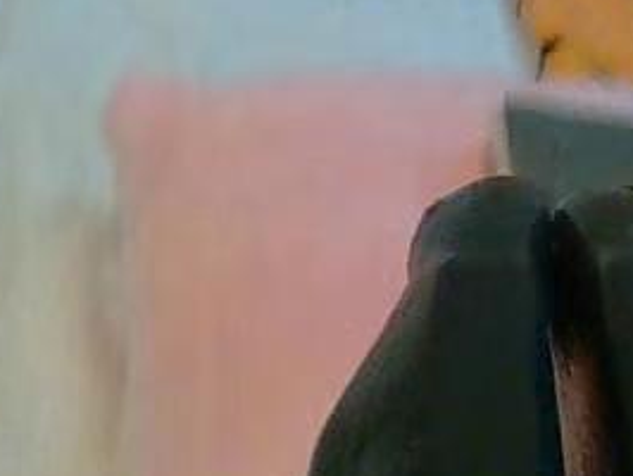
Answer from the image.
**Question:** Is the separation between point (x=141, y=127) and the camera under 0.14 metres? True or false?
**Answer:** False.

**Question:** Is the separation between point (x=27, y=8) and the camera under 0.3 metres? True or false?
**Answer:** False.

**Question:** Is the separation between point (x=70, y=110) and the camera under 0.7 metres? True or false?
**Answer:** True.

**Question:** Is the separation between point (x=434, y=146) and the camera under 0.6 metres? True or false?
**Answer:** True.

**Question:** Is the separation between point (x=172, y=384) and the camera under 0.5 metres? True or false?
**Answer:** True.

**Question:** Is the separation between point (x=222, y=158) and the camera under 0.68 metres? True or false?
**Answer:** True.

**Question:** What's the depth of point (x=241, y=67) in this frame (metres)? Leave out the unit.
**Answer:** 0.452

